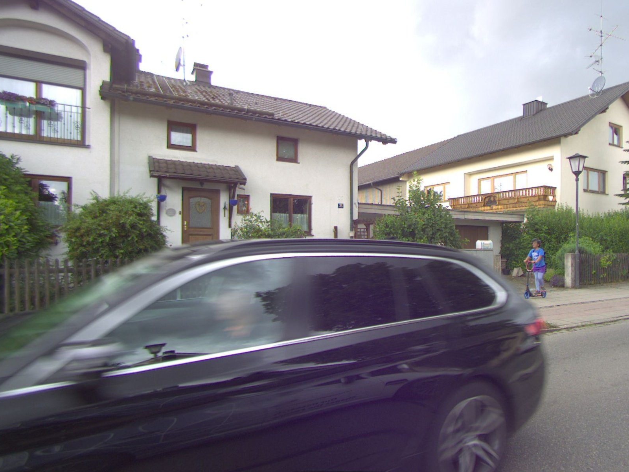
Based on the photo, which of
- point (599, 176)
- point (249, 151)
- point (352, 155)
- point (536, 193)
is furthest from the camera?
point (599, 176)

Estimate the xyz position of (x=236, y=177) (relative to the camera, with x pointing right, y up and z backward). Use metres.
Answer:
(-2.14, 1.56, -10.92)

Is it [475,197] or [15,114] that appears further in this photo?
[475,197]

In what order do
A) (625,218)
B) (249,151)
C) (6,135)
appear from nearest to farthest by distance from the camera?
1. (6,135)
2. (249,151)
3. (625,218)

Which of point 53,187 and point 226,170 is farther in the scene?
point 53,187

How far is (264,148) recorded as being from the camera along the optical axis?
1227 cm

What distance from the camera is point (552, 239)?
1636cm

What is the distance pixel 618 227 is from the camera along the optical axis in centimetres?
1411

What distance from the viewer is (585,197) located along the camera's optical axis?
67.4 feet

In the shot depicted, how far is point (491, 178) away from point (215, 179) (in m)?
19.1

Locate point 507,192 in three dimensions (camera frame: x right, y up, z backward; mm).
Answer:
(11722, 2512, -22849)

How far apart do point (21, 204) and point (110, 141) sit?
3.37 metres

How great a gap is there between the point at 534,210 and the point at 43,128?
18.9 metres

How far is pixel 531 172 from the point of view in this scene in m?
21.3

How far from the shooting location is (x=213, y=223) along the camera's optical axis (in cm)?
1176

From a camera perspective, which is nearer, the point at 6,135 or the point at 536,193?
the point at 6,135

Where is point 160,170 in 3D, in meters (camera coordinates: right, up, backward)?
(-3.89, 1.60, -10.13)

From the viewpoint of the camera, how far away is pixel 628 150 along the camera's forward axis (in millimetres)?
22676

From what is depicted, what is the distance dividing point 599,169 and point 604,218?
831 centimetres

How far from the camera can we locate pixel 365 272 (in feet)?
8.02

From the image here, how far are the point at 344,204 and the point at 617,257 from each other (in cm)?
1041

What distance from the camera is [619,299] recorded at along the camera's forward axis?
9.73 m

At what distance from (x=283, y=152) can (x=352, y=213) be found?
3.15m
